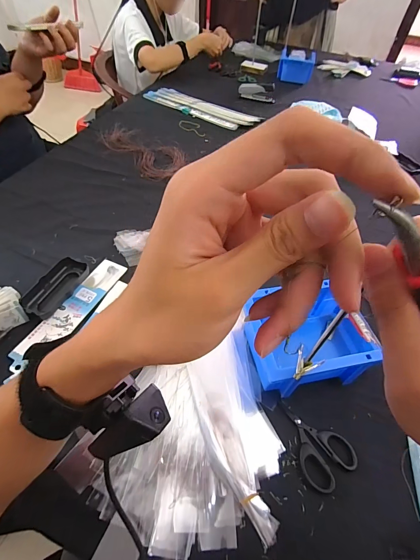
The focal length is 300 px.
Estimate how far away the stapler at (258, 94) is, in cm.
107.8
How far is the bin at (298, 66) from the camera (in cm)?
126.7
